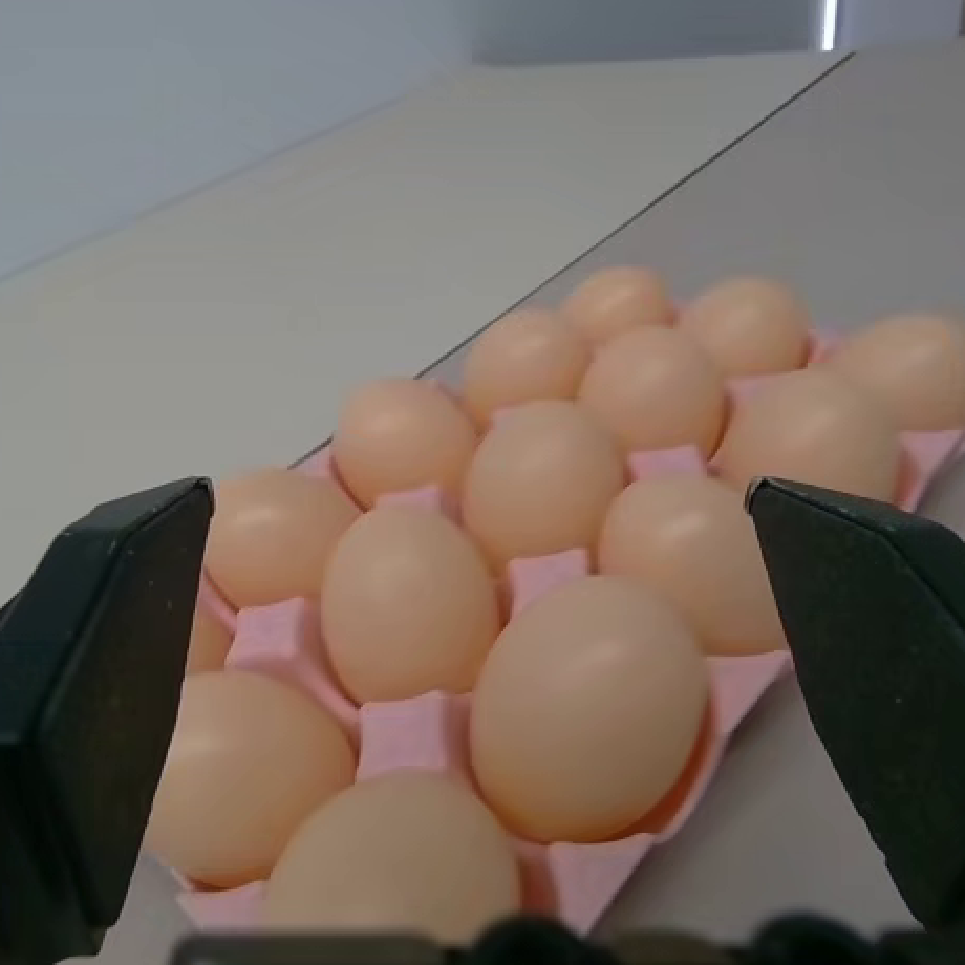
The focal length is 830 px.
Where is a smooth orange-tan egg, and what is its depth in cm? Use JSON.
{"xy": [259, 758], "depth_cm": 14.4}
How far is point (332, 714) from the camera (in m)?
0.160
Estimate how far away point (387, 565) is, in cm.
16.8
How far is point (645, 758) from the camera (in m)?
0.140
